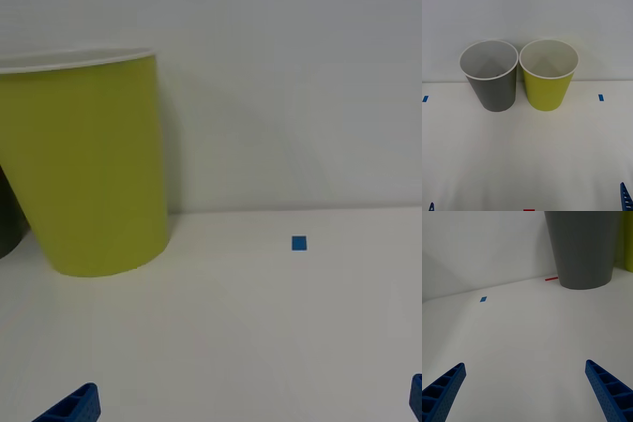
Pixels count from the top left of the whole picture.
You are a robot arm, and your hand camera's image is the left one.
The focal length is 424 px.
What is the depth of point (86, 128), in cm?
39.6
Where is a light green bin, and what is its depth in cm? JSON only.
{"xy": [91, 161], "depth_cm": 41.6}
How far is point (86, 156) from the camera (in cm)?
41.1
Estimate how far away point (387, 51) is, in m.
0.52
